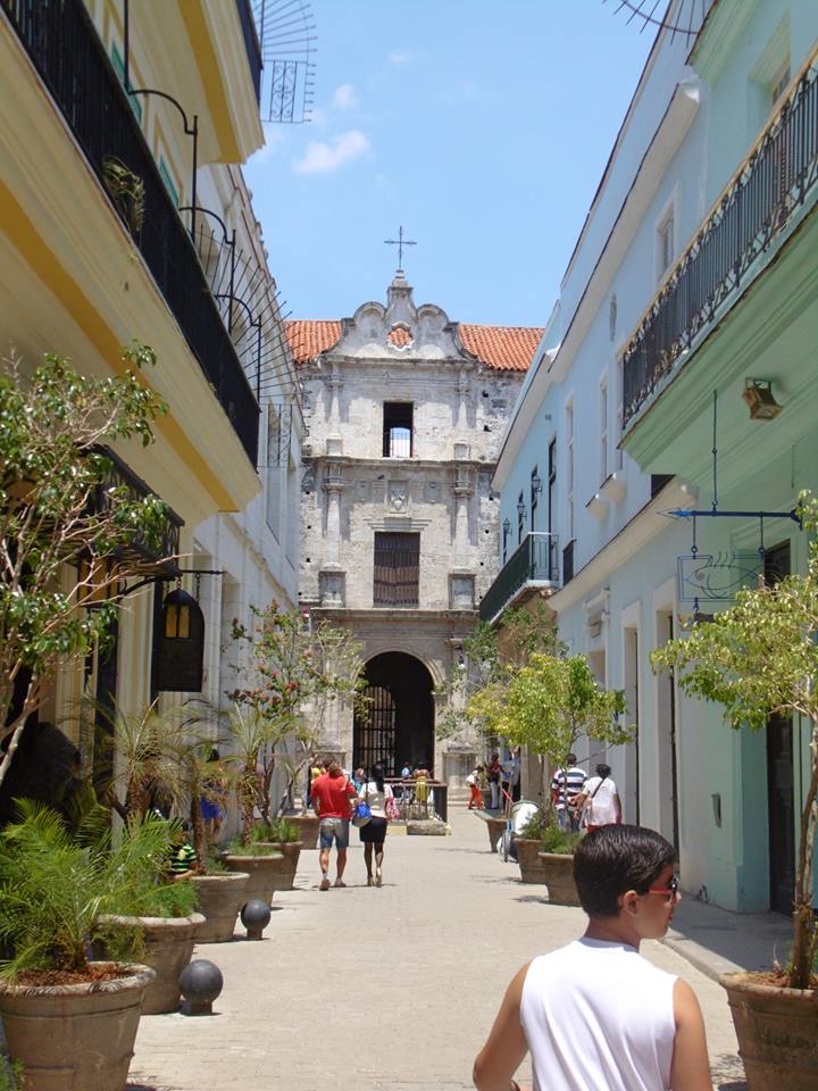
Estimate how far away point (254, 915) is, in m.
11.664
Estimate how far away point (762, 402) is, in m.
10.234
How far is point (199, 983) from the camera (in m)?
8.406
